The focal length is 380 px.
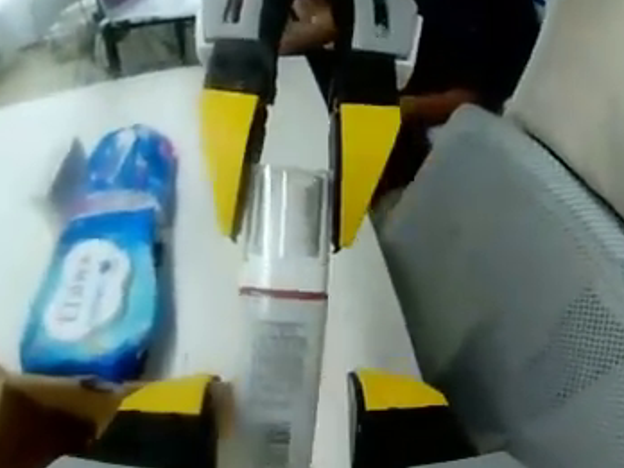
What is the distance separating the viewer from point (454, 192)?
0.302 meters

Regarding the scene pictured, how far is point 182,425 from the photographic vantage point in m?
0.076

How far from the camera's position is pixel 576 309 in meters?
0.207

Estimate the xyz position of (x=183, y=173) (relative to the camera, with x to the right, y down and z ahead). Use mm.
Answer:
(-158, -74, 446)

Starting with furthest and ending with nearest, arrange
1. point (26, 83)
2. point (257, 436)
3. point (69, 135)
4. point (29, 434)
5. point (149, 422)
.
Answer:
1. point (26, 83)
2. point (69, 135)
3. point (29, 434)
4. point (257, 436)
5. point (149, 422)

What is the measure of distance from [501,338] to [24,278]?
0.461 metres

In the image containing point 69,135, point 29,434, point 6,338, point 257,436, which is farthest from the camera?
point 69,135

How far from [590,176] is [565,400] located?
14.9 cm

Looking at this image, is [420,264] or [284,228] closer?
[284,228]

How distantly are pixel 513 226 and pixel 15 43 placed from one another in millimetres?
5173

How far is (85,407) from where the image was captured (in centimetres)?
19.4

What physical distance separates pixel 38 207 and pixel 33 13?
4790 millimetres

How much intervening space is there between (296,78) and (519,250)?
1.680 feet

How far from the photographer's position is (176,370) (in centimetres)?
27.4

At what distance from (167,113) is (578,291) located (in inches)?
22.91

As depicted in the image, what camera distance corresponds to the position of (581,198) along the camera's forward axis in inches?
8.14

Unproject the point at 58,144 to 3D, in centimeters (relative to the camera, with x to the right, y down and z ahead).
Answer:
(-41.1, -14.0, 50.4)

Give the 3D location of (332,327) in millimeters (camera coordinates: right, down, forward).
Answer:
(18, 77, 307)

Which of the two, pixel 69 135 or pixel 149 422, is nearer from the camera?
pixel 149 422

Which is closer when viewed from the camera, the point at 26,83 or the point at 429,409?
the point at 429,409

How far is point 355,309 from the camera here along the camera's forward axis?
319 mm

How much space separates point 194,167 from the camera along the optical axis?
45.2 cm

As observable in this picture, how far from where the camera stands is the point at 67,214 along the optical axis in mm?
354
